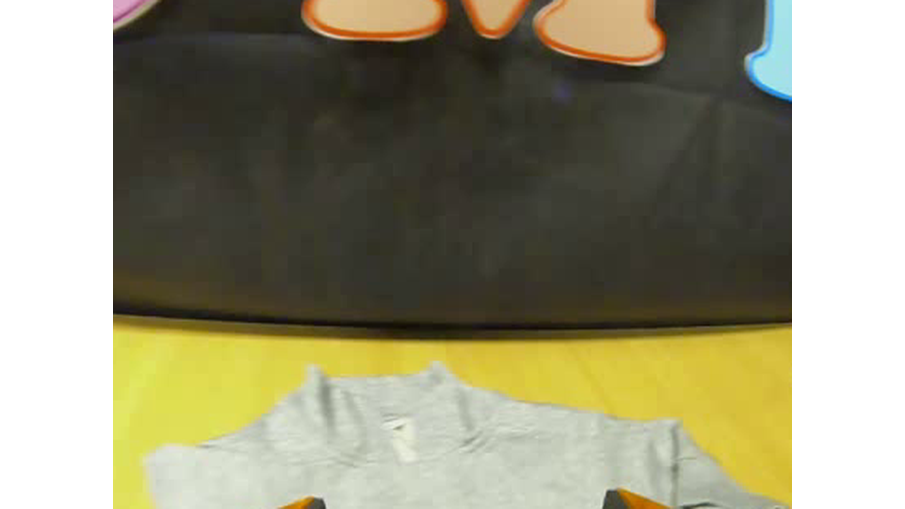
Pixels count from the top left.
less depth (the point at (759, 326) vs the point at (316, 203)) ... the point at (316, 203)
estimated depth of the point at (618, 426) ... 39.8 cm
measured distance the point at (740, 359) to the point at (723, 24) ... 43.0 cm
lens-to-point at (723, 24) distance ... 42.3 cm
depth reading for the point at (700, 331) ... 61.3 cm
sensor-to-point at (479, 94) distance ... 43.5 cm
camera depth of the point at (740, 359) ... 55.2 cm
